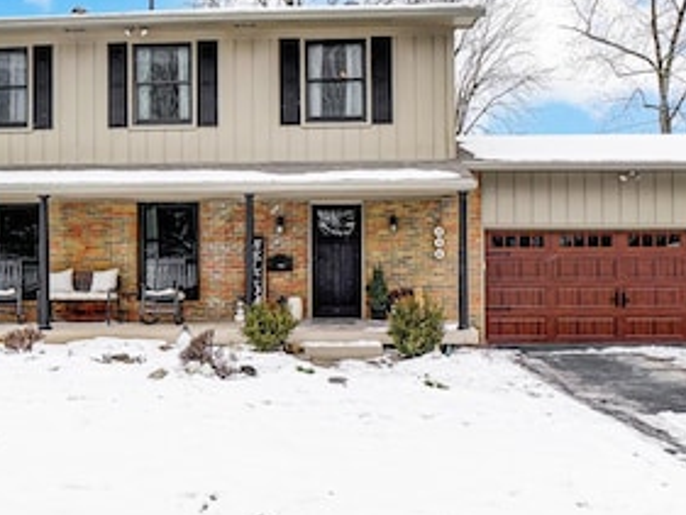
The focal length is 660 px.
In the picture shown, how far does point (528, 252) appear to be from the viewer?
11.6 m

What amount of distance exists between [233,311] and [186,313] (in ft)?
2.57

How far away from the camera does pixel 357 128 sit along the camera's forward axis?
10.9 meters

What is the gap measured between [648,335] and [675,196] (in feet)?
8.05

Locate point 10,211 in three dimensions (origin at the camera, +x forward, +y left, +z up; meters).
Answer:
(11.20, 5.77, 0.80)

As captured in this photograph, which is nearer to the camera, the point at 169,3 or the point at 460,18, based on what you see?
the point at 460,18

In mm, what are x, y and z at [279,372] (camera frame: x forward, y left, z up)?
(7585, 743, -1342)

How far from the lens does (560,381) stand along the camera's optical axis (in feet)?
27.1

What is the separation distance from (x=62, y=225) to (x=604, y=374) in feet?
28.9

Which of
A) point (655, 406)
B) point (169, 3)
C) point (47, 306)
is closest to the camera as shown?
point (655, 406)

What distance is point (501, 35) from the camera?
68.6ft

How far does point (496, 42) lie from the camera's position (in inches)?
824

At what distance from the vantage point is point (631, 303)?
1168cm

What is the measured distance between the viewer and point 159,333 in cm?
966

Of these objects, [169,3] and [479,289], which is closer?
[479,289]

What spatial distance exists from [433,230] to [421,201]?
0.54 metres

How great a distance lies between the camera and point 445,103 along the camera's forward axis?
11.0m

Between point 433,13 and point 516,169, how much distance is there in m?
2.86

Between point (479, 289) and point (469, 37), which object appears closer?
point (479, 289)

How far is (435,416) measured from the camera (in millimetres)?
5908

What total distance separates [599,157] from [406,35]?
3870 millimetres

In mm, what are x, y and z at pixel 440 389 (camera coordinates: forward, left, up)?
(7089, -1048, -1429)

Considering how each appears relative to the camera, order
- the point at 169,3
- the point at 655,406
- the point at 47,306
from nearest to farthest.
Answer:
the point at 655,406, the point at 47,306, the point at 169,3
